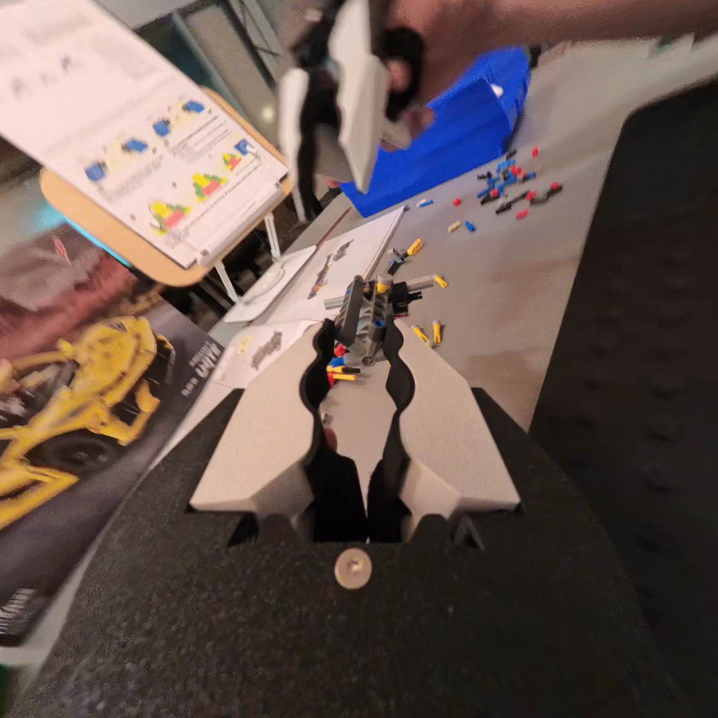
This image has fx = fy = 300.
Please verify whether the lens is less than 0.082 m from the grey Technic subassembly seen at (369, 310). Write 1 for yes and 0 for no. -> 0
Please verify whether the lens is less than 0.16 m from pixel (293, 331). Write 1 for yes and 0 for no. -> 0
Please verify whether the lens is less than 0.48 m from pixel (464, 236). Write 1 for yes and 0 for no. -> 1
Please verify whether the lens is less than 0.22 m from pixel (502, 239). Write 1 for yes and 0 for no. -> 0
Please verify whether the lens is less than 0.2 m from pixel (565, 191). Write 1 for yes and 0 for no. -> 0
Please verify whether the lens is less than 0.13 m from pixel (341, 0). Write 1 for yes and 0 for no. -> 0
